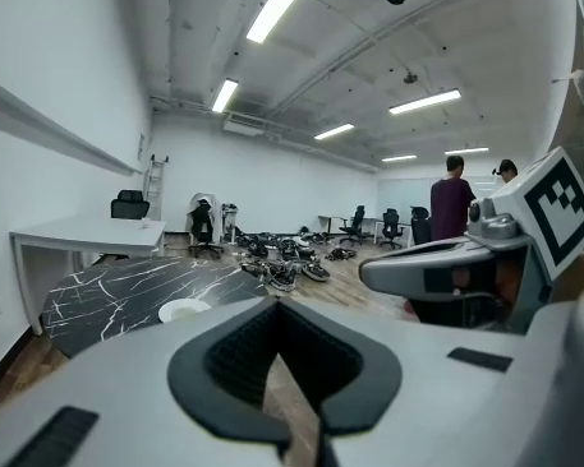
nearest to cam (the small white plate seen at 182,309|the surface at 235,226) - The small white plate seen at 182,309
camera-to-surface at 355,91 distance - 3.28 meters
closer one (the surface at 205,183, the surface at 152,79) - The surface at 152,79
proximity winner the surface at 288,29 vs the surface at 222,257 - The surface at 288,29
distance from camera to the surface at 316,199 - 5.80 meters
the small white plate seen at 182,309 to the surface at 316,199 dist - 5.53 meters
3D distance between the surface at 235,226 and the surface at 205,183 - 1.32 meters
